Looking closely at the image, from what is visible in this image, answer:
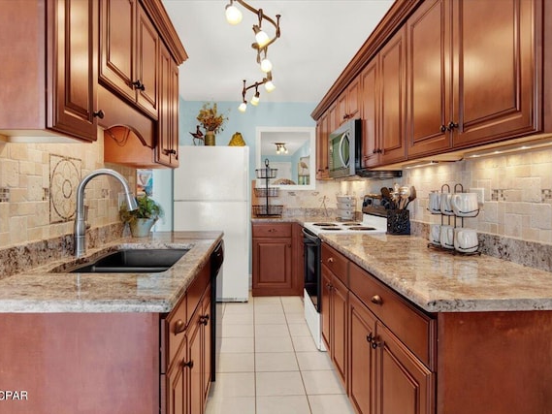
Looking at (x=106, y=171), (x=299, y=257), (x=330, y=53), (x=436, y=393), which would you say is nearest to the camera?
(x=436, y=393)

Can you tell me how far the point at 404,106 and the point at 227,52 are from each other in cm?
177

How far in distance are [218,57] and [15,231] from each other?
97.5 inches

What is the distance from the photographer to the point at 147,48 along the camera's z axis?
6.11 feet

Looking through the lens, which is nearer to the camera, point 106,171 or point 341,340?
point 106,171

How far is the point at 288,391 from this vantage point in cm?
218

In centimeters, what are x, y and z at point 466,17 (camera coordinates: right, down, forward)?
(78, -77, 145)

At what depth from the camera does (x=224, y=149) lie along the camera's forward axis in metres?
3.90

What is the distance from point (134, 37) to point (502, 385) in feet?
6.54

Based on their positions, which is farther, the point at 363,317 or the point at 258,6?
the point at 258,6

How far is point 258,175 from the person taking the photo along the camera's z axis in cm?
457

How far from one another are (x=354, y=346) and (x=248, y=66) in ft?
8.97

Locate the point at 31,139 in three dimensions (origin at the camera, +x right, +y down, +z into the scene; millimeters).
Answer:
(-866, -240, 1225)

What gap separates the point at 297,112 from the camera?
15.4 ft

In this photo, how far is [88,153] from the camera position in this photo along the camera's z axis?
1.94m

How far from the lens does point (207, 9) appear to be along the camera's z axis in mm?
2407

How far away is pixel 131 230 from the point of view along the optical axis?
2.39 metres

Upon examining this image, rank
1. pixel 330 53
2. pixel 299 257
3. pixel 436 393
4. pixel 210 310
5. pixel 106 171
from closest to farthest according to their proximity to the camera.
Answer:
pixel 436 393, pixel 106 171, pixel 210 310, pixel 330 53, pixel 299 257

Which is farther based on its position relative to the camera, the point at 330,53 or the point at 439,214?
the point at 330,53

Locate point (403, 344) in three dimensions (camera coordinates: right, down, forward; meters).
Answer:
(0.45, 0.48, 1.25)

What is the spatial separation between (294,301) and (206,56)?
2.69 metres

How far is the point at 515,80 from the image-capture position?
1.19 m

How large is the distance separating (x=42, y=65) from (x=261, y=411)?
193 centimetres
